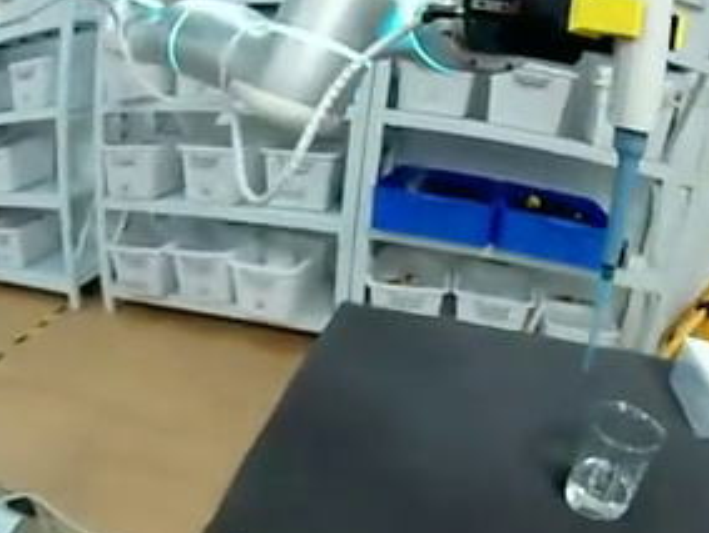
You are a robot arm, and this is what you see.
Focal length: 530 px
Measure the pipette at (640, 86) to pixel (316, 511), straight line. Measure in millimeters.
Straight line: 355 mm.
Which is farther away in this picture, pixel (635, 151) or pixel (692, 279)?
Pixel (692, 279) sits farther back.
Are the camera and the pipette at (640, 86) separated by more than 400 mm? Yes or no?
No
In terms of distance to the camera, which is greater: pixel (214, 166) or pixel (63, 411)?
Looks like pixel (214, 166).
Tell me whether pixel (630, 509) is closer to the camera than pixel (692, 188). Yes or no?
Yes
